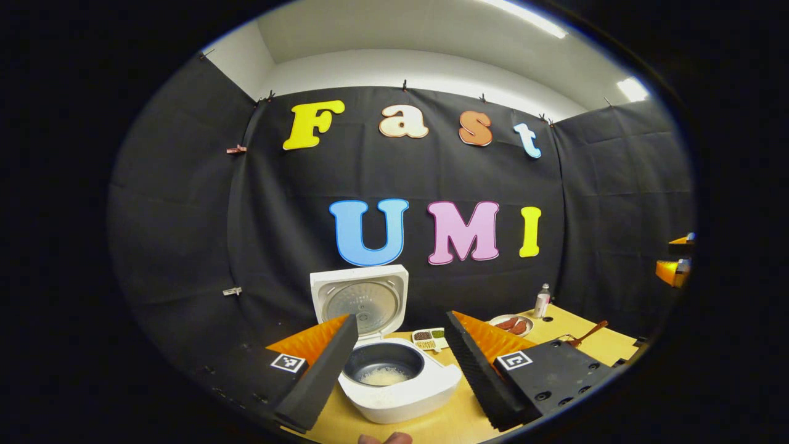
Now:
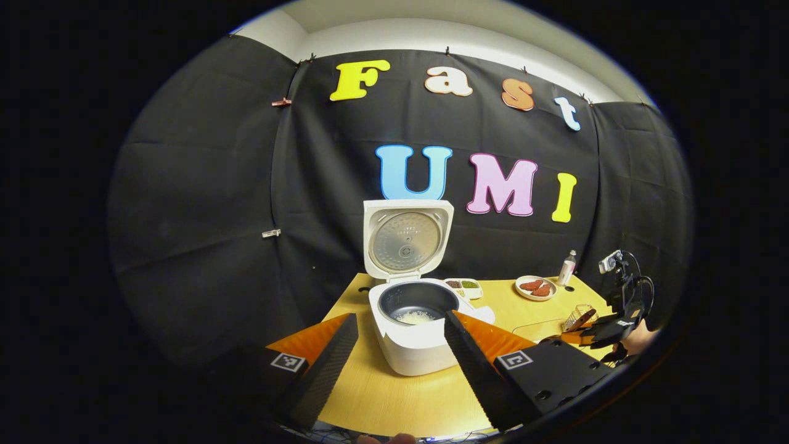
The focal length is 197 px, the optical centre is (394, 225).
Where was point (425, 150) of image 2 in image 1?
[380, 204]
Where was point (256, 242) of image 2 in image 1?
[218, 299]
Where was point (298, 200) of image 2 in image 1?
[256, 258]
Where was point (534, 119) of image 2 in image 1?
[492, 154]
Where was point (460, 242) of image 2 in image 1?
[426, 294]
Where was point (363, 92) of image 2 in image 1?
[316, 140]
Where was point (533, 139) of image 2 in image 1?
[493, 177]
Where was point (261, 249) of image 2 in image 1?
[224, 306]
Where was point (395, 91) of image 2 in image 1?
[349, 137]
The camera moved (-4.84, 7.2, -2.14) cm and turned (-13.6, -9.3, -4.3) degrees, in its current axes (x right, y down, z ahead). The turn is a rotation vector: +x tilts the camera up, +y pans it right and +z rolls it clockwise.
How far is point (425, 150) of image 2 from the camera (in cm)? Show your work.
Match in image 1: (380, 204)
Lens distortion: too large to triangulate
Estimated depth ≈ 77.5 cm
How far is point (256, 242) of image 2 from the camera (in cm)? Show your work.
Match in image 1: (218, 299)
Lens distortion: too large to triangulate
Estimated depth ≈ 70.0 cm
